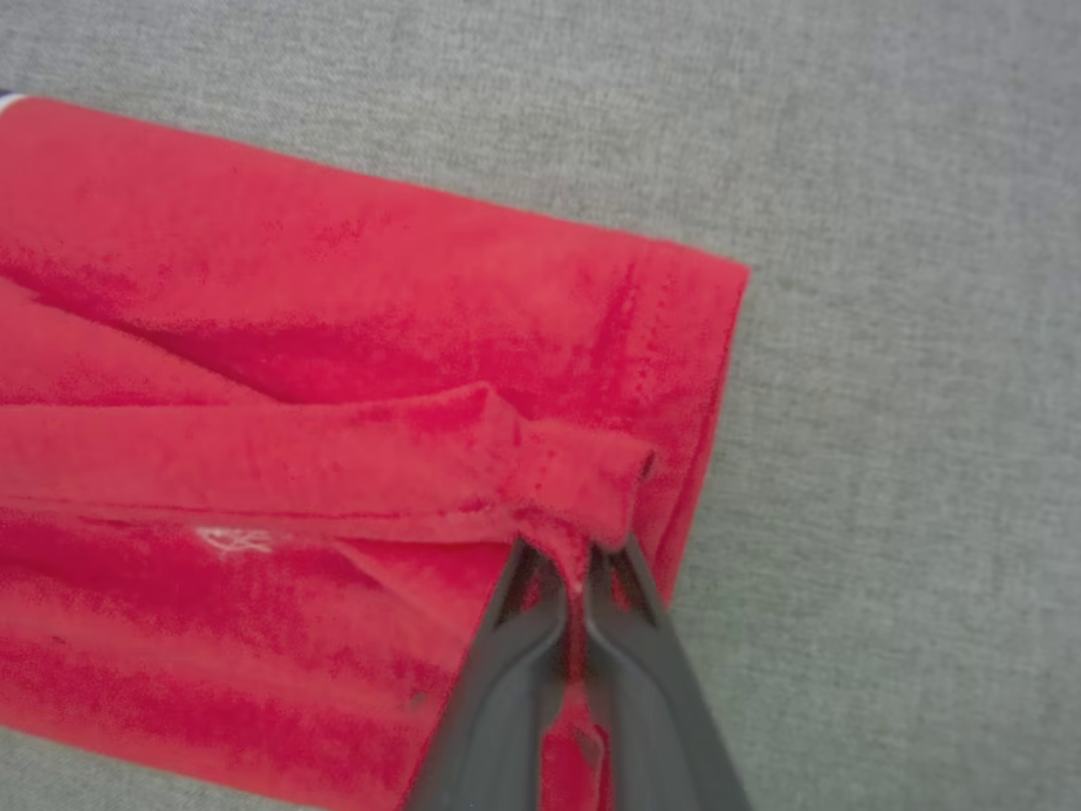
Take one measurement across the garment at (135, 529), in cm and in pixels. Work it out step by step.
Physical span ≈ 12.5 cm
Edges: (85, 746), (225, 141)
Span in the image = √((225 - 85)² + (746 - 141)²) = 621 px
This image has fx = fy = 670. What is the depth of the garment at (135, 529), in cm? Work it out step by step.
Distance from the camera = focal length · physical span / span in the image = 670 · 12.5 / 621 = 13.5 cm
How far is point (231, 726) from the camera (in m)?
0.132
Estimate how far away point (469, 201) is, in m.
0.128
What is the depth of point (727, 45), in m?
0.141
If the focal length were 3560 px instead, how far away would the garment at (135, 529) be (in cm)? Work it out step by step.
Distance from the camera = focal length · physical span / span in the image = 3560 · 12.5 / 621 = 71.7 cm
